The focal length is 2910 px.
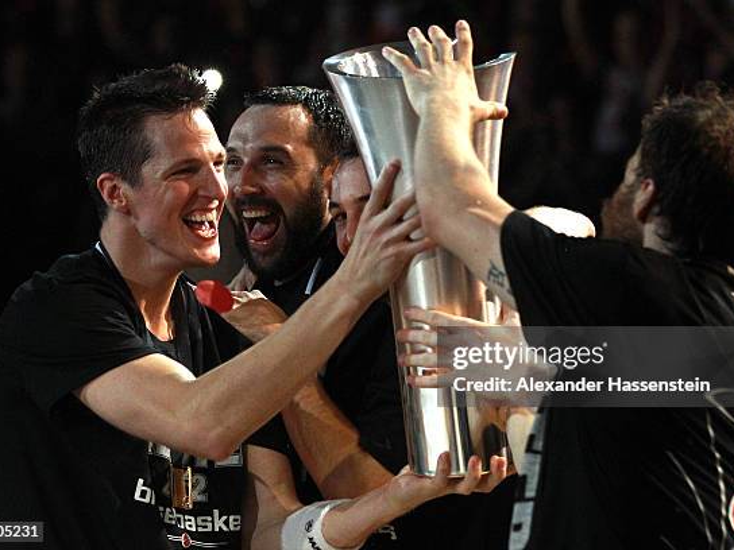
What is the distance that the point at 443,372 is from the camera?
17.1 ft

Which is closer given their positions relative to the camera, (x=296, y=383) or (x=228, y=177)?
(x=296, y=383)

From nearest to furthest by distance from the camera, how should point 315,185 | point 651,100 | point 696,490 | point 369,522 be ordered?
point 696,490 < point 369,522 < point 315,185 < point 651,100

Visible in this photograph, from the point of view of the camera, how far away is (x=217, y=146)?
20.5 ft

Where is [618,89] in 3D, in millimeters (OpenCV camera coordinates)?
(1144, -843, 13213)

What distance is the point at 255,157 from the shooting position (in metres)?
7.71

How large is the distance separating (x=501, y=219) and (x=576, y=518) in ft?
1.64

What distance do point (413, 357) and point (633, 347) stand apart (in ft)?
2.09

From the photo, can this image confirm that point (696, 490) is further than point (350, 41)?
No

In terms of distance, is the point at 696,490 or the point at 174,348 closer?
the point at 696,490

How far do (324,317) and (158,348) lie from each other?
29.4 inches

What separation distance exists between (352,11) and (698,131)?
8868 millimetres

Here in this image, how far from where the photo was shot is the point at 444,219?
478 cm

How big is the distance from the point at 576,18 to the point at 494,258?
889 centimetres

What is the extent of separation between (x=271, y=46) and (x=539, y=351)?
28.2 ft

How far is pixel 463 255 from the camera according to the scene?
15.8 ft

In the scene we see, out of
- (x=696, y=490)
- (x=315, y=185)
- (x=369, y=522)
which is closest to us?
(x=696, y=490)

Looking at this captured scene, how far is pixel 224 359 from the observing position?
643cm

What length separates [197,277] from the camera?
893 centimetres

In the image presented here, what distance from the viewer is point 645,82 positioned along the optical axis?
1329cm

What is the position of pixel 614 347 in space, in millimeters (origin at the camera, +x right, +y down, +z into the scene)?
(397, 116, 4665)

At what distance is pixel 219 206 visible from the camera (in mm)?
6257

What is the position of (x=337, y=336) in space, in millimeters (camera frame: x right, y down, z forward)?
(-53, 113, 5344)
